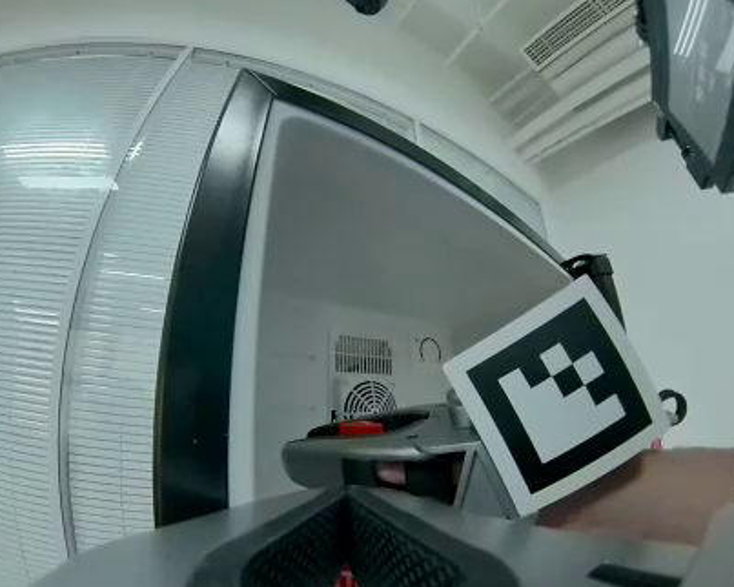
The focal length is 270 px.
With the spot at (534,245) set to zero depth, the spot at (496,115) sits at 1714 millimetres.
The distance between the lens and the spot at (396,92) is 1395 millimetres.
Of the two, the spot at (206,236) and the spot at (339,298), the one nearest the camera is the spot at (206,236).
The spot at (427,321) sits 432 millimetres from the camera.
